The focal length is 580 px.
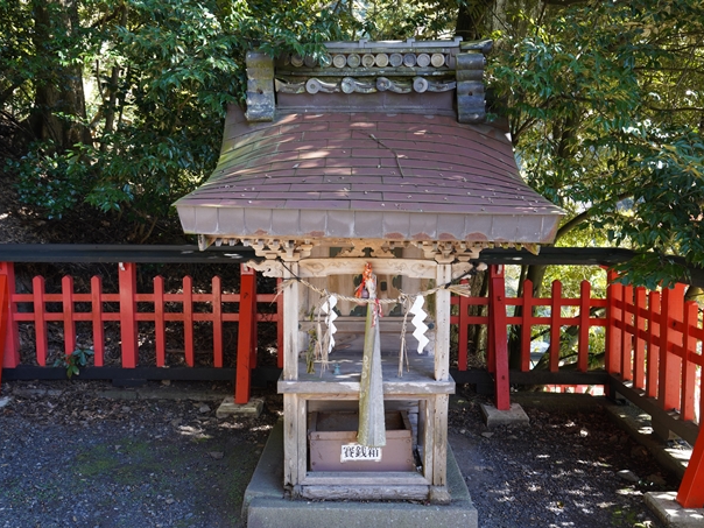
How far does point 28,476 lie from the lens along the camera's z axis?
4.96 metres

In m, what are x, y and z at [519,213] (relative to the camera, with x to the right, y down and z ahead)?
(1.05, -0.31, 3.59)

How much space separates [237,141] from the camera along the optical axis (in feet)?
16.1

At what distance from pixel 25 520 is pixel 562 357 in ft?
26.0

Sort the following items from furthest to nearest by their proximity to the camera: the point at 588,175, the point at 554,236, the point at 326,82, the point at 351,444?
1. the point at 588,175
2. the point at 326,82
3. the point at 351,444
4. the point at 554,236

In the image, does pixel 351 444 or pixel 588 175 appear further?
pixel 588 175

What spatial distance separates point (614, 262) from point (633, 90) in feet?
5.86

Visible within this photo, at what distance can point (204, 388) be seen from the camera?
22.4 ft

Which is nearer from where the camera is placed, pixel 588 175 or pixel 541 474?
pixel 541 474

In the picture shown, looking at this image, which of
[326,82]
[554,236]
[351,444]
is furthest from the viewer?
[326,82]

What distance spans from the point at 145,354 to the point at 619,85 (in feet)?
20.8

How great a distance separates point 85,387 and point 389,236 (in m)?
4.79

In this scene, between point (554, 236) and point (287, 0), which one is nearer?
point (554, 236)

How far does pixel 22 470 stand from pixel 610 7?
21.5ft

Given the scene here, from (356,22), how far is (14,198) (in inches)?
215

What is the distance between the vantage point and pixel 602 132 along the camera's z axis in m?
5.96

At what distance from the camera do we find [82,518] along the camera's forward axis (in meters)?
4.40

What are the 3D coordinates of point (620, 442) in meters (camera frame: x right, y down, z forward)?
(2.71, 1.80, 5.79)

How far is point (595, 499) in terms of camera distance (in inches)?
186

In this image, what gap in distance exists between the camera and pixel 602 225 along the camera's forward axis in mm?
5000

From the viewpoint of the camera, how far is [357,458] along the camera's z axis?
4.36 meters

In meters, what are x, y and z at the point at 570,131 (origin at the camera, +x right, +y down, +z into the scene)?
(2.74, -1.67, 7.20)

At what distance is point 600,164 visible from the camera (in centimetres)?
687
